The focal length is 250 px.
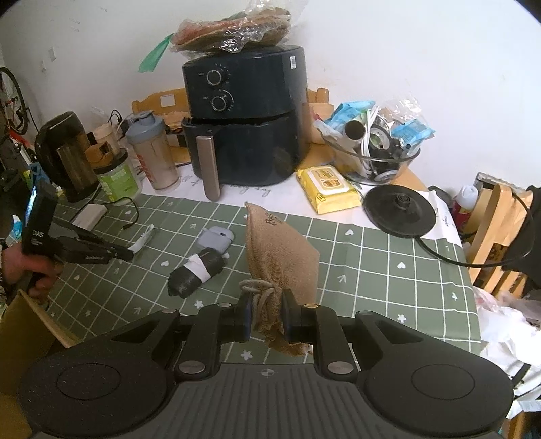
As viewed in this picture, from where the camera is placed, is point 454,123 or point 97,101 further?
point 97,101

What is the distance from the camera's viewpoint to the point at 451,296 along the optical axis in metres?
0.312

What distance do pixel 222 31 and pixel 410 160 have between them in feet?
1.375

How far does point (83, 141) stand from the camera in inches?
22.25

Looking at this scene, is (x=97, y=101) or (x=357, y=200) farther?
(x=97, y=101)

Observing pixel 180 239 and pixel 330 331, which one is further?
pixel 180 239

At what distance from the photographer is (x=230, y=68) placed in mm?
387

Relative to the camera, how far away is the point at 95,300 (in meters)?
0.370

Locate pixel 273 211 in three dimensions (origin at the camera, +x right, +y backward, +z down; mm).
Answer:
(13, -487, -45)

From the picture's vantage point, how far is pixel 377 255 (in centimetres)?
38.9

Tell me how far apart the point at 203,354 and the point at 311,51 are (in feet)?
2.526

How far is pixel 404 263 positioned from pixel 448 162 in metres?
0.530

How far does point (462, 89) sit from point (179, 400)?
2.756 ft

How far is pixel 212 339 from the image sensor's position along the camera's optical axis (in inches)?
2.77

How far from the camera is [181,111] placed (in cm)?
80.4

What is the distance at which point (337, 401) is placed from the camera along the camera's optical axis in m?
0.045

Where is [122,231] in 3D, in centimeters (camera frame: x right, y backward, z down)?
(-31.6, -49.3, -0.7)

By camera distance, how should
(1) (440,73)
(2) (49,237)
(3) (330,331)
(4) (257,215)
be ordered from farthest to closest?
(1) (440,73), (2) (49,237), (4) (257,215), (3) (330,331)

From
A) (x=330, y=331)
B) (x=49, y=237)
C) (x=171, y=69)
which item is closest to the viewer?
(x=330, y=331)

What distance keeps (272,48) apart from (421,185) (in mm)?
449

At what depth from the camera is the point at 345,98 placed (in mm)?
646

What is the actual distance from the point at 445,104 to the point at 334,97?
1.117 feet

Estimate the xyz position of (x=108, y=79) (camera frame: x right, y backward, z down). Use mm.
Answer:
(-761, -865, -744)
